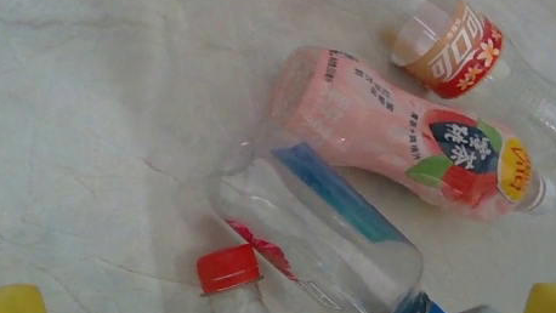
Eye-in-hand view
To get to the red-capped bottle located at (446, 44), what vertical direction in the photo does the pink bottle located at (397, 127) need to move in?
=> up
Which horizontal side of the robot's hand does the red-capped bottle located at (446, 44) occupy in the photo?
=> right
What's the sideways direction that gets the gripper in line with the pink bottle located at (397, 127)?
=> right
